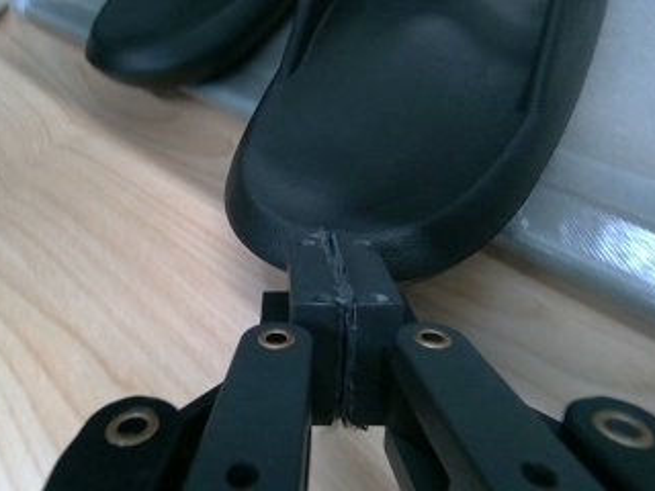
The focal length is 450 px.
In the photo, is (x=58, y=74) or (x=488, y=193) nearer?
(x=488, y=193)

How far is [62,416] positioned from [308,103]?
0.419ft

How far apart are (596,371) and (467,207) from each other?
0.063m

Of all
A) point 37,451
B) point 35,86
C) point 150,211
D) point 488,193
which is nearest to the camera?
point 488,193

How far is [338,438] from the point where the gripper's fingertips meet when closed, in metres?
0.043

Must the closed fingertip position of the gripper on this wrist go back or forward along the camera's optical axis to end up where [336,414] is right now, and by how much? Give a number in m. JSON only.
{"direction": "back", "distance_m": 0.029}

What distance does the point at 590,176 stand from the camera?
150 millimetres

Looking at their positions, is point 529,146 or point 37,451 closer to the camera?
point 529,146

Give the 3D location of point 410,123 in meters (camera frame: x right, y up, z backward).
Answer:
(0.022, 0.032, -0.121)

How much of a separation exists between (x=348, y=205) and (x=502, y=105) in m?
0.045

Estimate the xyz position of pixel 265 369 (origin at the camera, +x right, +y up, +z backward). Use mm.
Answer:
(-9, -18, -65)

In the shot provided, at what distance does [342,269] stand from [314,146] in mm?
51

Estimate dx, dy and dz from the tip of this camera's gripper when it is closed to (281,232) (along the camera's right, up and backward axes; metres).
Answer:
(-0.011, 0.012, 0.006)

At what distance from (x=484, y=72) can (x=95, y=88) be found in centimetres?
20.8

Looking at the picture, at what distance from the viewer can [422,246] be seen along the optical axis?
0.097 metres

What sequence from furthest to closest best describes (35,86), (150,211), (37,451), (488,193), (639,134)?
(35,86)
(150,211)
(639,134)
(37,451)
(488,193)

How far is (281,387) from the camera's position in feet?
0.203

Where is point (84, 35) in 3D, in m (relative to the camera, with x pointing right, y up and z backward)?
(-0.148, 0.128, -0.258)

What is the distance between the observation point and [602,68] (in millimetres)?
177

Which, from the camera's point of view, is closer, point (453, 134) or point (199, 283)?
point (453, 134)

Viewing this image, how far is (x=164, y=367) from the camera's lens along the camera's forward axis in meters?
0.140

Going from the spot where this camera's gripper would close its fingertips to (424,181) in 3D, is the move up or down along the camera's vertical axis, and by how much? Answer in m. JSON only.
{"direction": "up", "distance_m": 0.023}

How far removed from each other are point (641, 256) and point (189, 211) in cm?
15.1

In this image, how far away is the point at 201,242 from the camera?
165mm

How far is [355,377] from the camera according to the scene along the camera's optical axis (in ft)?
0.265

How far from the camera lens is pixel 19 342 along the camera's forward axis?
0.153 metres

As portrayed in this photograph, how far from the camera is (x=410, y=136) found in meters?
0.117
